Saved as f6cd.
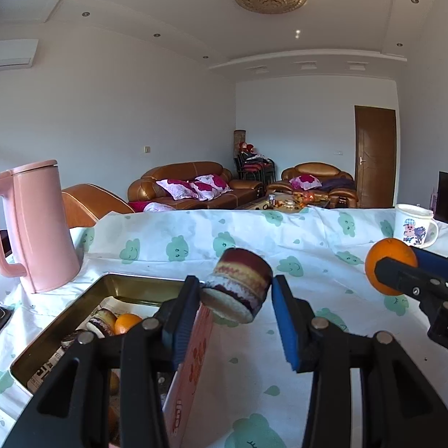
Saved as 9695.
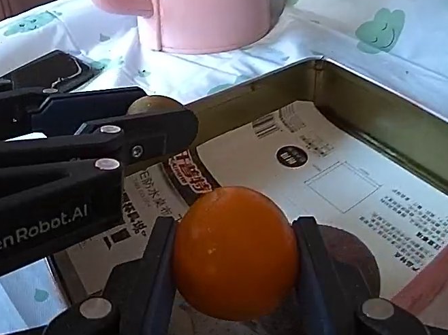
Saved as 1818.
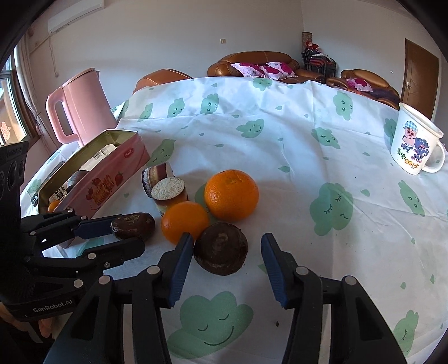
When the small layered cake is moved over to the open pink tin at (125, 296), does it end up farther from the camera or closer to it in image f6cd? Farther
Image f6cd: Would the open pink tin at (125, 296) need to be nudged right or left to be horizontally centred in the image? Right
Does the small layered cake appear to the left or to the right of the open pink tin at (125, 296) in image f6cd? Right
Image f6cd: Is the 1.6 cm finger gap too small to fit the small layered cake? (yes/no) Yes
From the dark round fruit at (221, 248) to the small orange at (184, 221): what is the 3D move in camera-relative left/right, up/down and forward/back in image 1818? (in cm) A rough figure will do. Left: 3 cm / up: 2 cm / forward: 1 cm
